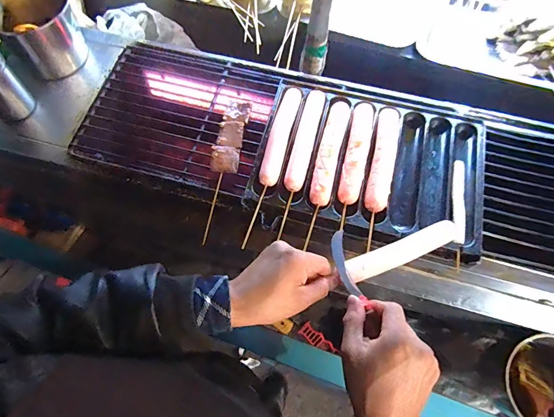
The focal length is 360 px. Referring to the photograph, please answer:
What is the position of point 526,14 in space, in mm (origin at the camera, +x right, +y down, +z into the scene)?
(431, -336, 689)

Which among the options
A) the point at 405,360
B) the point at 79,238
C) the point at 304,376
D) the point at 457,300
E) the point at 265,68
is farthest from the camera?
the point at 304,376

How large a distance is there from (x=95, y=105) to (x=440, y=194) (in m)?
0.541

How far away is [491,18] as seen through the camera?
0.700 meters

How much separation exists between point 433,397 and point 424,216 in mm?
283

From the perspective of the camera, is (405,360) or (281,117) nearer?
(405,360)

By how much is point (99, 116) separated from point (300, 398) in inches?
51.16

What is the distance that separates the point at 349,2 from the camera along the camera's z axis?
68.8 cm

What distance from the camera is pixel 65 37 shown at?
557 millimetres

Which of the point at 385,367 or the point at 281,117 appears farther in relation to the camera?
the point at 281,117

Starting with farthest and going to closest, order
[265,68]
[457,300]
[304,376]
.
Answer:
[304,376], [265,68], [457,300]

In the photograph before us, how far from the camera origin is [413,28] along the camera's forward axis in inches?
27.16

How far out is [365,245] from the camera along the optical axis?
0.471 m

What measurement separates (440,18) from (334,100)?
313 millimetres

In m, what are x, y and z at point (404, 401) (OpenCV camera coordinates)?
(0.118, 0.181, 0.338)

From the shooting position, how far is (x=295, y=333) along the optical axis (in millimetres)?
640

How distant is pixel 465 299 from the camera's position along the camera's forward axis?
1.725ft

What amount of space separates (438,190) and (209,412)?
415 mm

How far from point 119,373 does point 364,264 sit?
28.2cm

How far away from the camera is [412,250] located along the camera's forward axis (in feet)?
1.467

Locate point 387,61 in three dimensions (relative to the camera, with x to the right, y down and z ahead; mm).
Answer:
(199, -267, 694)

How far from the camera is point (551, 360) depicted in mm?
559

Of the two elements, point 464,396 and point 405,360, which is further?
point 464,396
